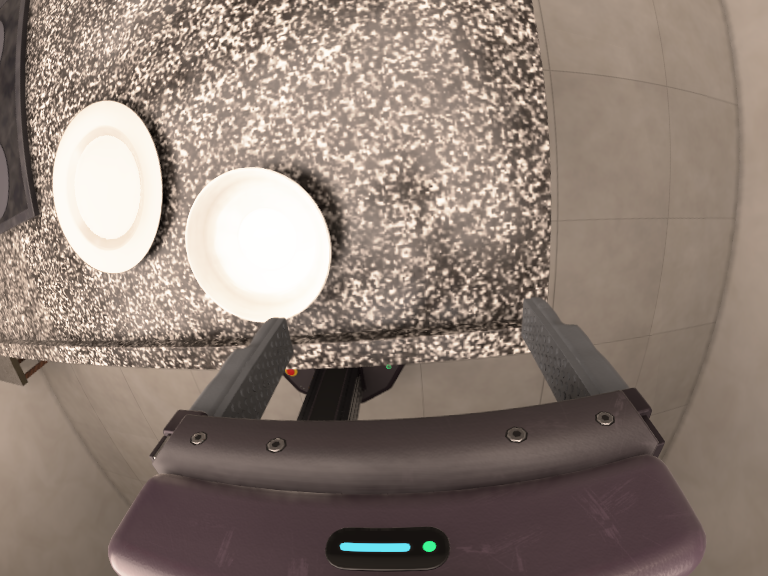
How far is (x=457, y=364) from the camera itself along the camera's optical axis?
154.6 centimetres

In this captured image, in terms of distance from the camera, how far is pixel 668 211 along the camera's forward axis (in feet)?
3.98

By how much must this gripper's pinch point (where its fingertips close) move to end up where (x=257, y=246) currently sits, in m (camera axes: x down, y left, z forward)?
(-0.069, 0.166, 0.254)

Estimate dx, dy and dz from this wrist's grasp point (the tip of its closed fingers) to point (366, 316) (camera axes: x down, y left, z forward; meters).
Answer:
(0.018, 0.032, 0.288)

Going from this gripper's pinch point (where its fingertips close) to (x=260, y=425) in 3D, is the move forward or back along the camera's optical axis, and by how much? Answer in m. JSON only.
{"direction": "back", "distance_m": 0.088}

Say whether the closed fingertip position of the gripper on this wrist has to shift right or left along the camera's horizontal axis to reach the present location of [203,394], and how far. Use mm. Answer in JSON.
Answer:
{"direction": "left", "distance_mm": 72}

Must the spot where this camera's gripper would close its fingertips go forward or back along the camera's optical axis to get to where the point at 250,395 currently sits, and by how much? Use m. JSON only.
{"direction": "back", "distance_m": 0.043}

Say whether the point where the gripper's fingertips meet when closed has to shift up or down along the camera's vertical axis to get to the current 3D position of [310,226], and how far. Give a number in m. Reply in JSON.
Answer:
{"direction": "up", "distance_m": 0.089}

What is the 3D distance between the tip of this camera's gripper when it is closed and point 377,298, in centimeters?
27.9

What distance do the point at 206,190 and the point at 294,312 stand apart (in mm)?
172

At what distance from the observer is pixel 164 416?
1.83 meters

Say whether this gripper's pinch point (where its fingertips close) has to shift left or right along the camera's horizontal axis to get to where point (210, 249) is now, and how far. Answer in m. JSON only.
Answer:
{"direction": "left", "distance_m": 0.226}

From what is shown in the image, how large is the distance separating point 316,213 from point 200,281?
0.553 feet

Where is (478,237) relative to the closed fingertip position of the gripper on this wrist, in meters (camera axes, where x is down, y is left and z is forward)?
(-0.078, -0.102, 0.242)

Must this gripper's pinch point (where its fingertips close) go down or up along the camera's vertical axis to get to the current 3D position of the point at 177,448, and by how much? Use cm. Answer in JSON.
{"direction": "down", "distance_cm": 1.9}

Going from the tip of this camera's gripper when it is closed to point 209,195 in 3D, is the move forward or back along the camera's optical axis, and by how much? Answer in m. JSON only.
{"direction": "forward", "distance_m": 0.197}

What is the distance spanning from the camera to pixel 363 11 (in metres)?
0.31

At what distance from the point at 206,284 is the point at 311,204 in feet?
0.55

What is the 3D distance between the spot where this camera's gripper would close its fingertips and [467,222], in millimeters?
269

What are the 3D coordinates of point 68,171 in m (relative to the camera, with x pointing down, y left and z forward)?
(-0.182, 0.493, 0.377)
